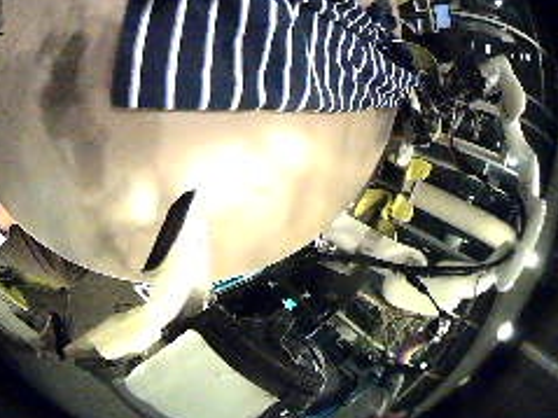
What is the range offset of the spot at [297, 99] behind the spot at [124, 80] (cm)? Answer in a sentence.
My estimate is 9.0 cm.
What is the range offset of the spot at [227, 141] behind the spot at [134, 87] (cm)? Answer in a sentence.
My estimate is 8.0 cm.
What is the range offset of the spot at [286, 225] behind the spot at [148, 225] (cm)? Answer in a sentence.
My estimate is 15.2 cm.
How far is it from the spot at [349, 47] over to the spot at [124, 80] (cm)? Tell me briefly.
Approximately 27.9 cm.
Please report the distance between the lens and the spot at [349, 47]. In cm, please. Tell me briefly.
About 17.6 cm from the camera.
